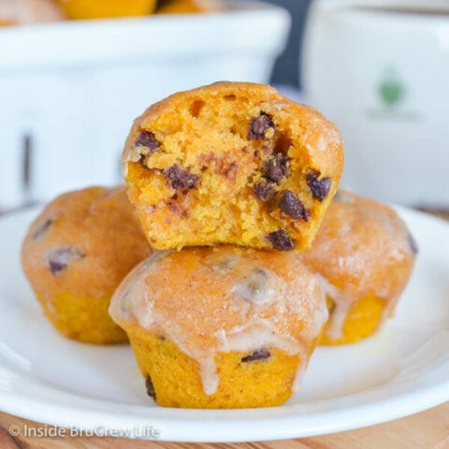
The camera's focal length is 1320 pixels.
Which is further off, the green logo on mug at pixel x=392, y=99 or the stack of muffins at pixel x=222, y=251? The farther one is the green logo on mug.
Let me know the depth of the mini muffin at pixel x=231, y=168. [inches] Looks like 11.5 inches.
In this image, which is closer: the spot at x=374, y=41 or the chocolate chip at pixel x=62, y=258? That would be the chocolate chip at pixel x=62, y=258.
Which is the far one, the spot at x=419, y=32 or the muffin bottom at pixel x=231, y=374? The spot at x=419, y=32, by depth.
what's the real distance the mini muffin at pixel x=231, y=168 to the chocolate chip at pixel x=62, y=258
[inches] About 2.2 inches apart.
Guess how far the spot at x=82, y=285 is from the lens. [inches] 12.6 inches or so.
camera to the spot at x=372, y=37 distance pls
[inches] Around 16.9 inches.
What is the distance between the green logo on mug at pixel x=392, y=99 and the stack of muffins at pixel x=222, y=251, measured point to point? [inches] Estimated: 6.1 inches.
